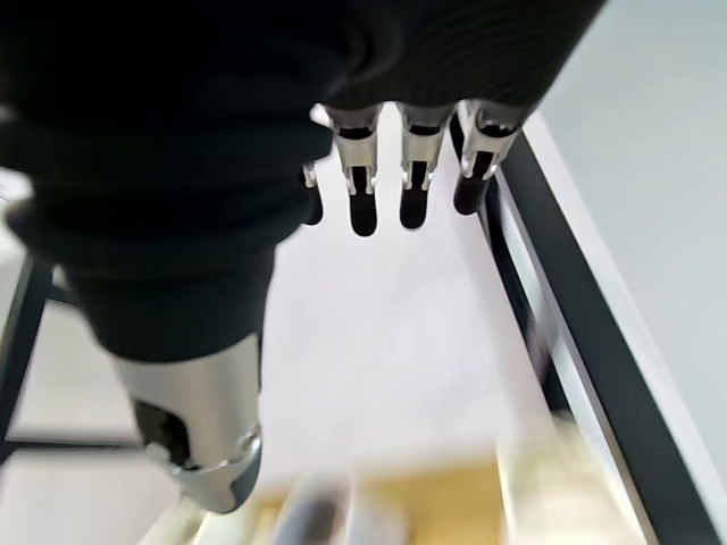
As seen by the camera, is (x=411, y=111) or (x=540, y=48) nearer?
(x=540, y=48)

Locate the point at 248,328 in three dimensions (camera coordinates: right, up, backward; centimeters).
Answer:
(-1.9, -0.8, -6.7)

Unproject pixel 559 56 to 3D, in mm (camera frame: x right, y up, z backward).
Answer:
(41, 45, -70)

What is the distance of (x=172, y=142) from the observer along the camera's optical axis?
0.046 meters

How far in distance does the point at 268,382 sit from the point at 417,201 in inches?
17.77

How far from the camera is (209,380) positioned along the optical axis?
0.067 metres

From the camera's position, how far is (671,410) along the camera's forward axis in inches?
6.59

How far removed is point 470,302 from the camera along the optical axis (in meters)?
0.497

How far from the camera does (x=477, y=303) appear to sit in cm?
49.3

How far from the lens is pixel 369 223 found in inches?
6.95

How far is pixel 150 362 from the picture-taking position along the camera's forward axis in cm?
6.2

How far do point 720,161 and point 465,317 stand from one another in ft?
1.569

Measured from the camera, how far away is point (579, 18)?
0.061m

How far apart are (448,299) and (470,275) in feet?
0.159

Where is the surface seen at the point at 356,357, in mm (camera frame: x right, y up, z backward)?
(13, -100, -518)

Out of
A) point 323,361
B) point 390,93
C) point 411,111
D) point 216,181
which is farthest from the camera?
point 323,361

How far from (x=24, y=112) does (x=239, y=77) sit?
0.026 metres

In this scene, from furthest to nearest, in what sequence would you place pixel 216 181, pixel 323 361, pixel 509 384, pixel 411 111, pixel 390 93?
pixel 323 361
pixel 509 384
pixel 411 111
pixel 390 93
pixel 216 181

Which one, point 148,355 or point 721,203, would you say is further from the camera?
point 721,203

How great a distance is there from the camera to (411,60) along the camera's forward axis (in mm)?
63

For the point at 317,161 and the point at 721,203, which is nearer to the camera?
the point at 317,161

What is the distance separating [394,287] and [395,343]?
0.299ft
